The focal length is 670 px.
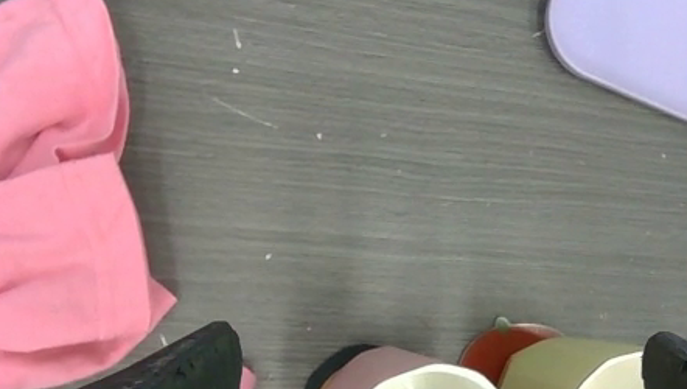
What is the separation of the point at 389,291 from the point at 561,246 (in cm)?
11.4

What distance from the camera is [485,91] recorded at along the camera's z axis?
40.6 cm

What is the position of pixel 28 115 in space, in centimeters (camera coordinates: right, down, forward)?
(-14.7, -3.6, 35.0)

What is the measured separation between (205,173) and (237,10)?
0.091 metres

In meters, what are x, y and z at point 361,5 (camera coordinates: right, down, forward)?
(0.012, -0.107, 0.399)

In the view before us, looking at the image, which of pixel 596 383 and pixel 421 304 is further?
pixel 421 304

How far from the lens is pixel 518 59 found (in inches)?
16.20

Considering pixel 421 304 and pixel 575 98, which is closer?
pixel 421 304

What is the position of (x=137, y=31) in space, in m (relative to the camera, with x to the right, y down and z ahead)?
(-0.105, -0.083, 0.380)

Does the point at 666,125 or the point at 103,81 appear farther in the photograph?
the point at 666,125

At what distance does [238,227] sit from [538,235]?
17.8 cm

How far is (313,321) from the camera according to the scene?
0.379 meters

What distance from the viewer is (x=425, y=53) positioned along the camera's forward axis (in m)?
0.403

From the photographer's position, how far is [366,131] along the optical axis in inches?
15.48

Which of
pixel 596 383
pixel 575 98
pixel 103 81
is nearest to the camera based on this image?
pixel 596 383

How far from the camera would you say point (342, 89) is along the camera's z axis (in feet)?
1.290

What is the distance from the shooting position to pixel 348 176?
38.9 centimetres

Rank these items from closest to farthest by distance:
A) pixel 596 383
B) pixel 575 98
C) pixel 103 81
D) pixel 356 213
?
pixel 596 383
pixel 103 81
pixel 356 213
pixel 575 98

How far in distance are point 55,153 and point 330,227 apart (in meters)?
0.139

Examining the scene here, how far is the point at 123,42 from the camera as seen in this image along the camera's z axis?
378 millimetres

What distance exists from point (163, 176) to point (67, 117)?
0.171ft

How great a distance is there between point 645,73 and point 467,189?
14.6 centimetres

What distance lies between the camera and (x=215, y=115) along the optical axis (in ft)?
1.252
